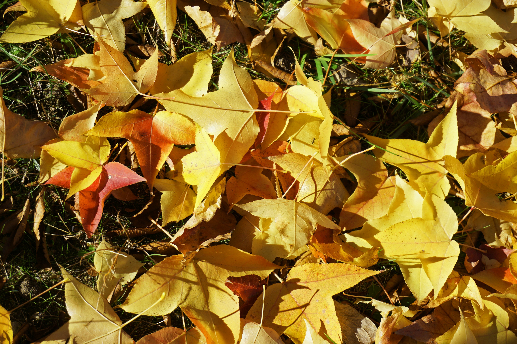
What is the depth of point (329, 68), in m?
1.070
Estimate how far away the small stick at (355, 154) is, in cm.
105.6
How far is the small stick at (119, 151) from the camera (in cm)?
110.9
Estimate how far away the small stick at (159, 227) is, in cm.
110.8
